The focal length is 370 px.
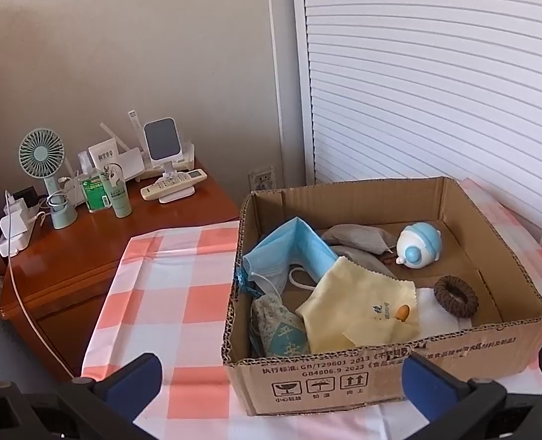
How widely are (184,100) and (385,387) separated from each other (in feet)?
2.84

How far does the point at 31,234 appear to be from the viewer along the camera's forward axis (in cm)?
69.3

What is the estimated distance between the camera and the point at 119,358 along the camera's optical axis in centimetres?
33.3

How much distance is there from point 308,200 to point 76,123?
68.6 centimetres

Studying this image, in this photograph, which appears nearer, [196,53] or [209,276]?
[209,276]

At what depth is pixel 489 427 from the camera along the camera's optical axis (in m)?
0.07

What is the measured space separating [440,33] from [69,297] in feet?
2.50

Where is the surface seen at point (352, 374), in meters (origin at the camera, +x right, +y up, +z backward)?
(0.057, -0.107, -0.239)

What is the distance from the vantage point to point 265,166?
1.12 meters

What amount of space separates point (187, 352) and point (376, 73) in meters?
0.65

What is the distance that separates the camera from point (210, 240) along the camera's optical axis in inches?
19.24

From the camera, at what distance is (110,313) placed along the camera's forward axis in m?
0.39

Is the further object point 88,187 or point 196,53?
point 196,53

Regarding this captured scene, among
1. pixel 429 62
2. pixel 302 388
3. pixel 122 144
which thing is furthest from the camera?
pixel 122 144

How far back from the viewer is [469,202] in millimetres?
375

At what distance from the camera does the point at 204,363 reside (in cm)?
32.5

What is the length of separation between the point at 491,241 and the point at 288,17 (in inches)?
32.74

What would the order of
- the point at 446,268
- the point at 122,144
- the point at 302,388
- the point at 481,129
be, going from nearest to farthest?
the point at 302,388
the point at 446,268
the point at 481,129
the point at 122,144

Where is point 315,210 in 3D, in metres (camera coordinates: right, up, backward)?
(0.054, 0.012, -0.457)

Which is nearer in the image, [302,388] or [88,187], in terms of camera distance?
[302,388]

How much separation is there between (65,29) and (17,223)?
0.47 m

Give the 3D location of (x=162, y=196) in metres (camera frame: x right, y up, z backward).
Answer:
(-0.216, 0.050, -0.722)

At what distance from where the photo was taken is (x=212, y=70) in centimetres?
91.8
